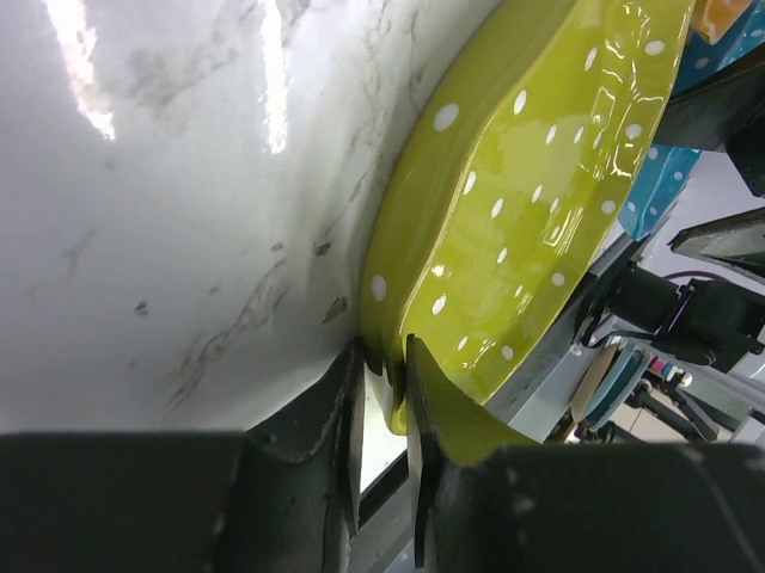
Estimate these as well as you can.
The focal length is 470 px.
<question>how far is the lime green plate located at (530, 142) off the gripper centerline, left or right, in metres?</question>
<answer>0.050 m to the right</answer>
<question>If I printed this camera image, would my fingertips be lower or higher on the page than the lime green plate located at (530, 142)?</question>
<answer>lower</answer>
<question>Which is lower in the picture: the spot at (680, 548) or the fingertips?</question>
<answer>the spot at (680, 548)</answer>
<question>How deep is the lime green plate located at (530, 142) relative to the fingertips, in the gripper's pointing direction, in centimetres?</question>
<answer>5.9 cm</answer>
